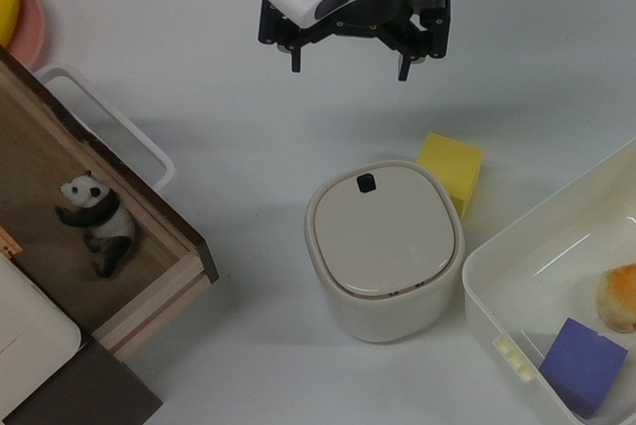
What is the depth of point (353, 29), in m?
0.673
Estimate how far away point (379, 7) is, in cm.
60.4
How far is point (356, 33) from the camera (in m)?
0.679
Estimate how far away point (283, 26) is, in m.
0.690
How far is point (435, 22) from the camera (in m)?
0.661
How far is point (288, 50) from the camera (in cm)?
70.9
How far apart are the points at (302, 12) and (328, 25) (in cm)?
12.1
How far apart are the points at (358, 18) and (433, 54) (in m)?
0.105
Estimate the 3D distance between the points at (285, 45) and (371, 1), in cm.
12.3
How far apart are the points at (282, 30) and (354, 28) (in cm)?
5.9
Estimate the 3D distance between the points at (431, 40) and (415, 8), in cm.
3.6
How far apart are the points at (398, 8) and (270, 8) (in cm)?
9.8
